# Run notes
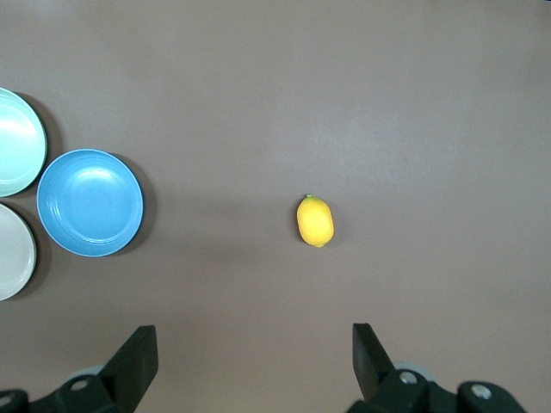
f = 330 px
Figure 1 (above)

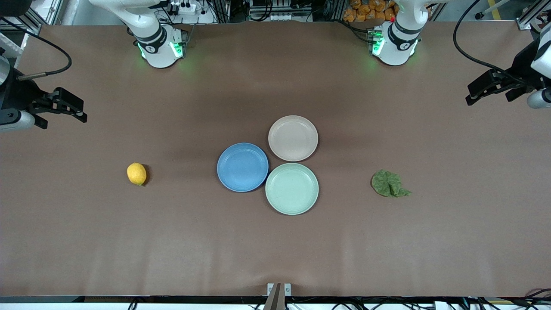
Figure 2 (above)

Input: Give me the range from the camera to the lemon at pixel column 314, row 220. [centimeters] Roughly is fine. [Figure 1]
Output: 54 cm.
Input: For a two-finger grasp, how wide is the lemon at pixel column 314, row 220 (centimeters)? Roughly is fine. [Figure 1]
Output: 6 cm.
